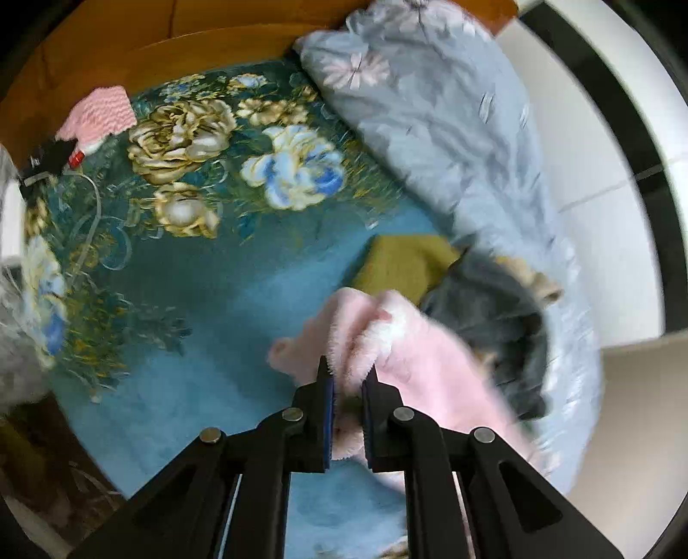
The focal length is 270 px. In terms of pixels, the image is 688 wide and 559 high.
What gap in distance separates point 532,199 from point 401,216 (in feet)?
1.833

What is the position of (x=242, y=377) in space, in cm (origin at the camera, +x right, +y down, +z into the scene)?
(-14.2, 12.2, 34.2)

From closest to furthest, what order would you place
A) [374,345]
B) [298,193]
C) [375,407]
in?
[375,407] < [374,345] < [298,193]

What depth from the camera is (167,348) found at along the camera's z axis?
307 mm

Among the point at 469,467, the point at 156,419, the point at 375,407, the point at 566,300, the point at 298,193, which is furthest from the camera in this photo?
the point at 566,300

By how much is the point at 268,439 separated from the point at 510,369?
1.421ft

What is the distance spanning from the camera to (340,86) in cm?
45.6

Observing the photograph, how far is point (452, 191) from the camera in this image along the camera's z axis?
0.519 m

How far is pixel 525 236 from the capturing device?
627mm

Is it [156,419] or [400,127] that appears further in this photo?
[400,127]

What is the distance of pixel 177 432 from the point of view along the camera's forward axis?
285mm

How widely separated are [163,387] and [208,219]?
0.259m

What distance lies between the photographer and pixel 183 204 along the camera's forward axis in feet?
1.137

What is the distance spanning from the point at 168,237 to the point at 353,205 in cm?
32.6

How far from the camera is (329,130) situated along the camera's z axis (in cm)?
48.8

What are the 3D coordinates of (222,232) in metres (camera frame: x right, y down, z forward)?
(-0.184, -0.090, 0.370)

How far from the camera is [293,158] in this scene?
1.449 feet

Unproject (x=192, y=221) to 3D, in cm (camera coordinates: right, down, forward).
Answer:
(-23.2, -10.8, 35.0)

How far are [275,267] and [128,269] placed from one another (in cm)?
23.7

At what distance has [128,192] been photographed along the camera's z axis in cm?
30.6

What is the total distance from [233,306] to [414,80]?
60.0cm

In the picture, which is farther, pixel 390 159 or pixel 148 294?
pixel 390 159
